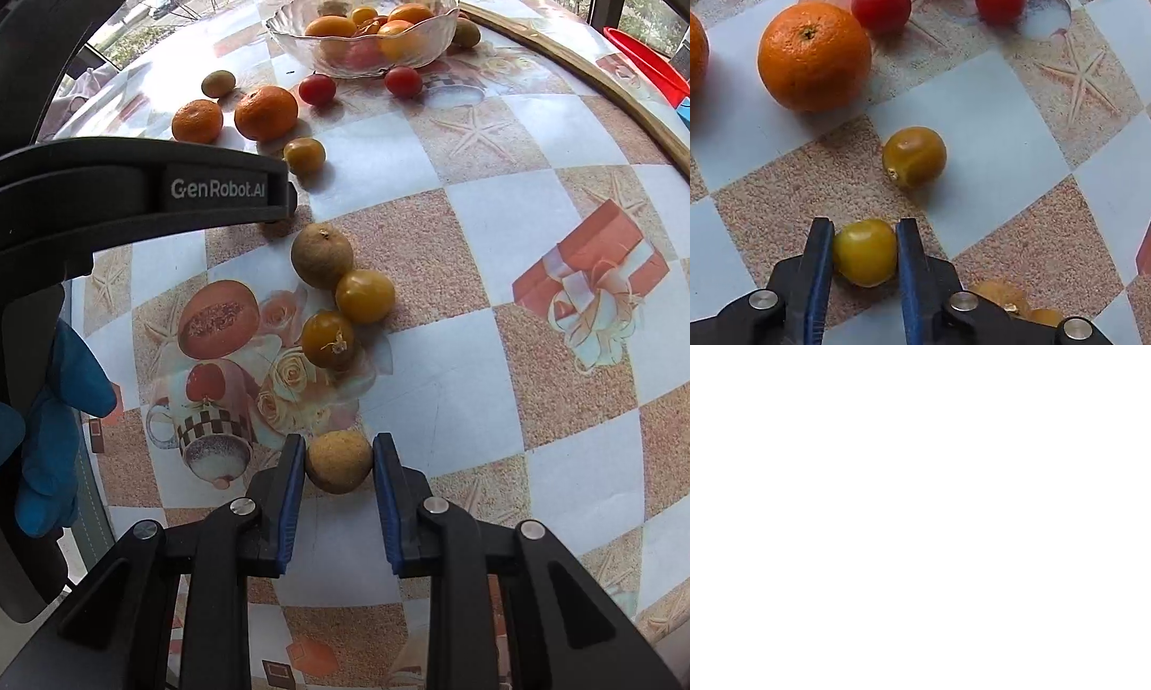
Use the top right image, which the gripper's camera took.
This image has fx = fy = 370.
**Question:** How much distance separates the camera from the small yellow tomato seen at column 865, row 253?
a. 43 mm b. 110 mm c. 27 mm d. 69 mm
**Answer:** b

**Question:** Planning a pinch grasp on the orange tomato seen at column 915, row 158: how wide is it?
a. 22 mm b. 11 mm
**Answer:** a

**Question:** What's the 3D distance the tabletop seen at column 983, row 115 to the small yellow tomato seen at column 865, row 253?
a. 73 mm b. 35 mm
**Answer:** a

